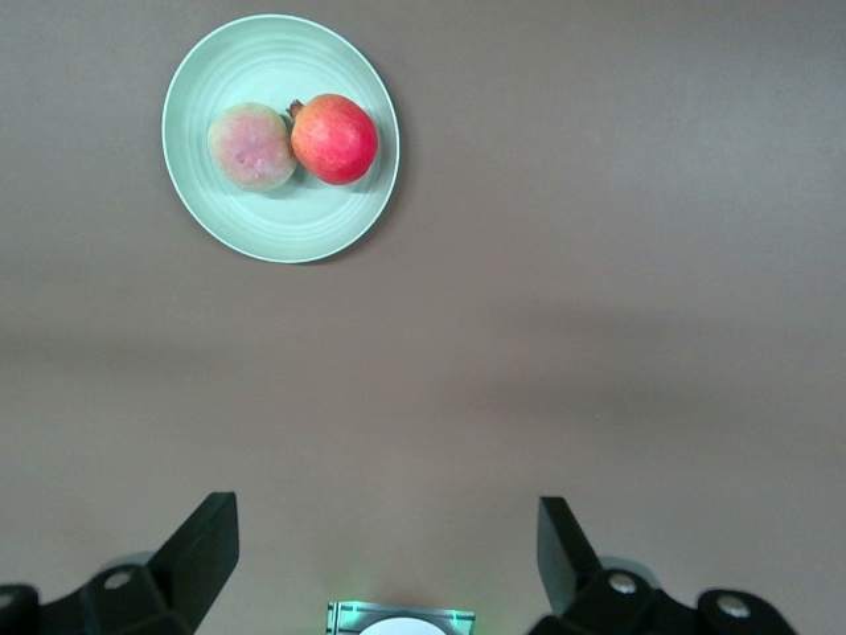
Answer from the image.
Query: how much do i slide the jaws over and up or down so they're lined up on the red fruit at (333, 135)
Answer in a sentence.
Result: 7 cm to the left and 19 cm up should do it.
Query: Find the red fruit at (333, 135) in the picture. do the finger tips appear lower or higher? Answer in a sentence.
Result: In the picture, the finger tips appear lower than the red fruit at (333, 135).
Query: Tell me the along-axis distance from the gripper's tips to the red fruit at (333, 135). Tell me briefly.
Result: Around 30 cm forward.
